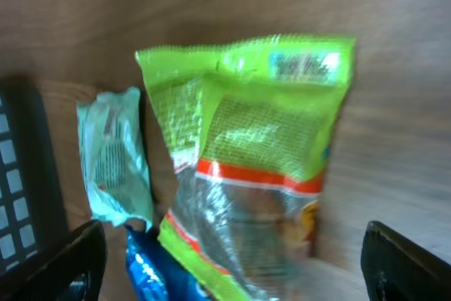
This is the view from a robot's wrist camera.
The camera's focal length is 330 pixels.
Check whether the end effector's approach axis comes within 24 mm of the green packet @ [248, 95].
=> Yes
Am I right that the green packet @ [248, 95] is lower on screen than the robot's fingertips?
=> No
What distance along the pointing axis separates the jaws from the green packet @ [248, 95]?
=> About 3.9 in
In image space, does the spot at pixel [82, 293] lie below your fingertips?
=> Yes
